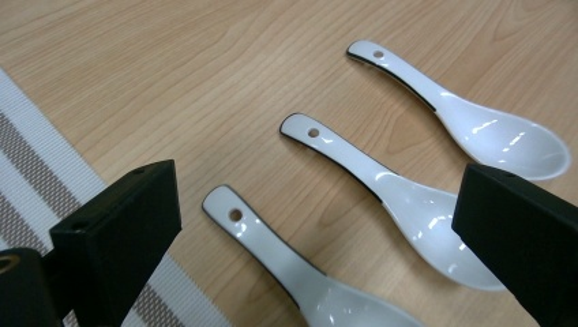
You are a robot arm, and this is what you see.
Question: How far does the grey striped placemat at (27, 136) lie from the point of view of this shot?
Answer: I'd estimate 15.9 cm.

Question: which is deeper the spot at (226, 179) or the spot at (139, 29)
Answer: I think the spot at (139, 29).

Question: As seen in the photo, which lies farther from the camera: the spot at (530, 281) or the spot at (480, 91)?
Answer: the spot at (480, 91)

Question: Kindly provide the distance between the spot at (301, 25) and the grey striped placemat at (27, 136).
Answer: Just about 17.6 cm.

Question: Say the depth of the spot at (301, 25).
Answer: I'd estimate 20.2 cm.

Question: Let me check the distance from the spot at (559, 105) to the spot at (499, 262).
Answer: 18.4 cm

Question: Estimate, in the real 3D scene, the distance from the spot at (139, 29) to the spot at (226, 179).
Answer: ~11.9 cm

